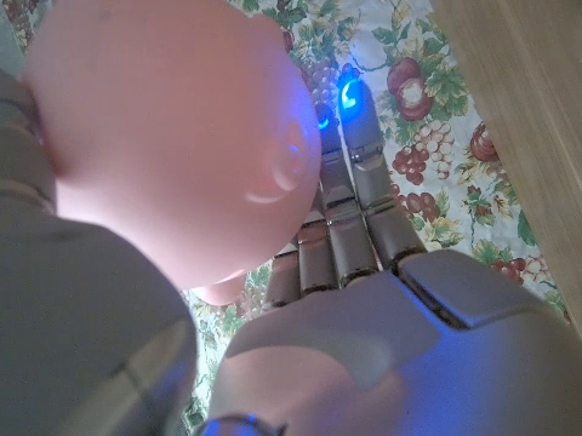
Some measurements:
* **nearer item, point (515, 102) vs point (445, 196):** point (515, 102)
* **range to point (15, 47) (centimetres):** 98.7
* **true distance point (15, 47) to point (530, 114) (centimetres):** 145.0
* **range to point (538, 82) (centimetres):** 26.3
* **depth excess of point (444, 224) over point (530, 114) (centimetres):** 15.8
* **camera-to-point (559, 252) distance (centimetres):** 36.1
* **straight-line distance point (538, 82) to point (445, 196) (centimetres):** 21.0
